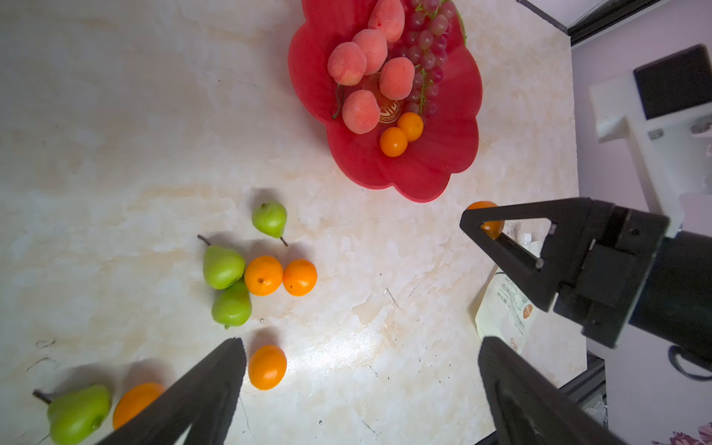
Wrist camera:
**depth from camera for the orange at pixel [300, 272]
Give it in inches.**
about 9.2 inches

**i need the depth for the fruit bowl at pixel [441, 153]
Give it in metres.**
about 0.319 metres

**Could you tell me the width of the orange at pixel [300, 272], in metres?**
about 0.031 metres

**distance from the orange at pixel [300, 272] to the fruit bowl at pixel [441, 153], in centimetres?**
about 22.0 centimetres

